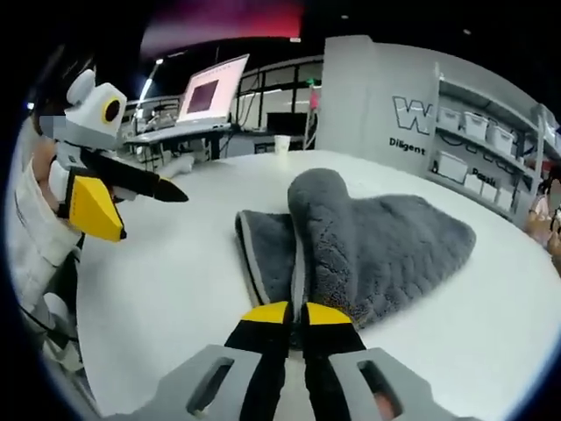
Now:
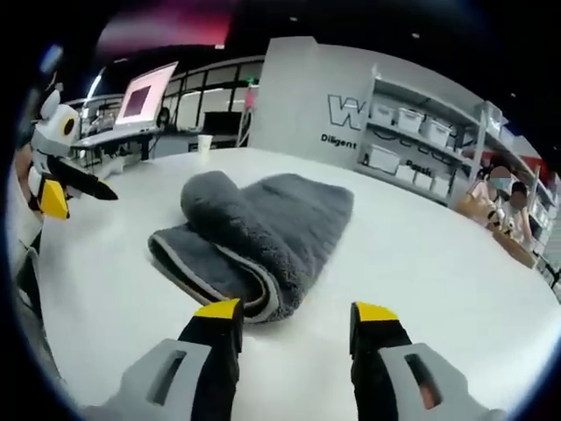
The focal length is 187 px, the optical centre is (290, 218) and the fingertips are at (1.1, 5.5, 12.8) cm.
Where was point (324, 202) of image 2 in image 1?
[439, 235]
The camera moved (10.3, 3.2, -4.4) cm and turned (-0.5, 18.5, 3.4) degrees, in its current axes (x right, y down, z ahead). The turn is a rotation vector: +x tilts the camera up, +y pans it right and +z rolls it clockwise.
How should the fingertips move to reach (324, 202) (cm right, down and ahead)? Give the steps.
Match in image 1: (439, 235)
Lens distortion: too large to triangulate
Depth by eye ≈ 33.4 cm
Right of the camera = (x - centre x) · depth / focal length = (324 - 290) · 33.4 / 187 = 6.1 cm
Down from the camera = (y - centre y) · depth / focal length = (202 - 218) · 33.4 / 187 = -2.9 cm
From the fingertips = (right, down, depth) - fingertips = (6.1, -2.9, 33.4) - (1.1, 5.5, 12.8) = (5.0, -8.4, 20.6) cm
Between the fingers? no
